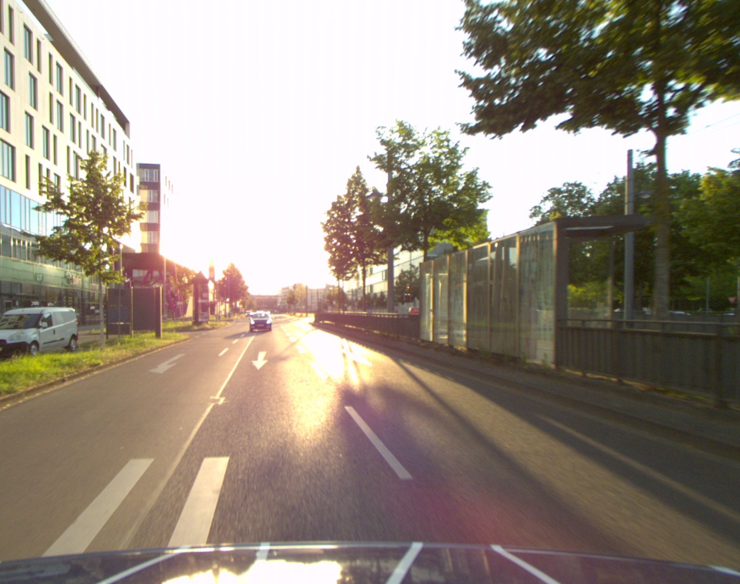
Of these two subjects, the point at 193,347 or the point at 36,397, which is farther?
the point at 193,347

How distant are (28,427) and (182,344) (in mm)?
15888

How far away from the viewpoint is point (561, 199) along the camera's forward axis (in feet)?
168

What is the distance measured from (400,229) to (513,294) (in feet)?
25.4

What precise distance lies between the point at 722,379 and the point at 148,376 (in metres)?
10.7

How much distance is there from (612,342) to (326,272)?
102 feet

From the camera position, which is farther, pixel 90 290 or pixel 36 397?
pixel 90 290

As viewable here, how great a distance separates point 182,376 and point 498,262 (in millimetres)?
8005

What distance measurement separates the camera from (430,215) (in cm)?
1584

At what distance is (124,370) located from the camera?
1181 cm

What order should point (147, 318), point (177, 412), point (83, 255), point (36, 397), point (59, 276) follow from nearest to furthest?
point (177, 412), point (36, 397), point (83, 255), point (147, 318), point (59, 276)

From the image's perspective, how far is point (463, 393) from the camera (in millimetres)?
8959

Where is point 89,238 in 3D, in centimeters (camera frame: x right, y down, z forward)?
(-965, -190, 1387)

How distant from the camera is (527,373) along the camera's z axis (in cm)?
946

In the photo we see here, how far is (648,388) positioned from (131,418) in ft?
24.2

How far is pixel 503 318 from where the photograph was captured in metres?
10.7

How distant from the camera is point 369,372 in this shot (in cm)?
1156

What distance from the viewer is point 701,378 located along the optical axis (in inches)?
242

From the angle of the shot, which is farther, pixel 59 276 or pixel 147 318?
pixel 59 276

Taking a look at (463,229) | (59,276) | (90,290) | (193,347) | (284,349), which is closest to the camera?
(463,229)

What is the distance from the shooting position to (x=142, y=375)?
10924 millimetres

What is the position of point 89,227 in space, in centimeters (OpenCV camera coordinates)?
(-996, -235, 1431)

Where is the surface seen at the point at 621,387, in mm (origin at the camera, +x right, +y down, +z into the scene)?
(3410, 1385, 7328)
